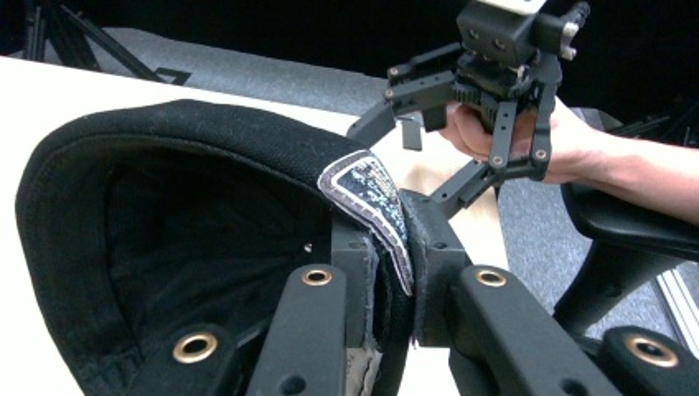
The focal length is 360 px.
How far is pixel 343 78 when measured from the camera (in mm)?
1387

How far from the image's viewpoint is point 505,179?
7.82 inches

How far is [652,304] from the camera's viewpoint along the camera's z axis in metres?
1.058

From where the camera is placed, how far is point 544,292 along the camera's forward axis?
104.5 centimetres

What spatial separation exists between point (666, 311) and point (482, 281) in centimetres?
136.6

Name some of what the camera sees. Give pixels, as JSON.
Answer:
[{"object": "small embroidered label", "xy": [375, 193]}]

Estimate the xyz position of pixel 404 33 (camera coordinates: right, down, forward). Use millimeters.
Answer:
(176, -527, 1142)

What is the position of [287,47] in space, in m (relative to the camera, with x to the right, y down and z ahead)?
(-0.223, -0.543, 1.282)

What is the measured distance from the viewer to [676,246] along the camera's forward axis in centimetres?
30.9

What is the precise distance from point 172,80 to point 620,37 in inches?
55.68

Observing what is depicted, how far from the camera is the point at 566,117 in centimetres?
24.9

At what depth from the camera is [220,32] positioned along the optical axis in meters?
1.290

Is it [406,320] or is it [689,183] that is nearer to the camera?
[406,320]

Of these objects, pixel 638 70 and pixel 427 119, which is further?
pixel 638 70

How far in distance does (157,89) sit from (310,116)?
0.171m

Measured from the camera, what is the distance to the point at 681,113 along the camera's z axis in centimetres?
99.0

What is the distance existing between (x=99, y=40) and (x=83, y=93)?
104.7 cm

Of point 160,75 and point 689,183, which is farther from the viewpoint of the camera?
point 160,75
